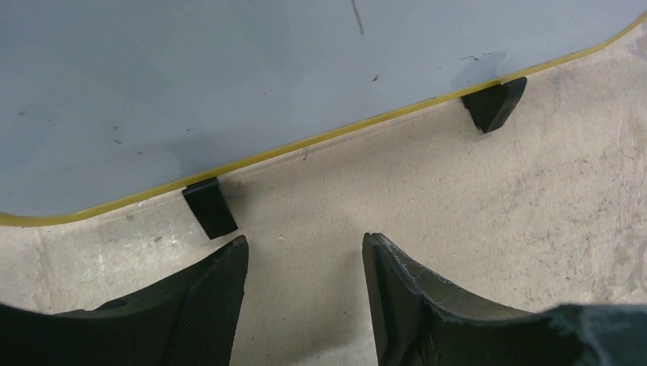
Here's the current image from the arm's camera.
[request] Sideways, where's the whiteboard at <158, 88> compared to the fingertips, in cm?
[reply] From here, 3.6 centimetres left.
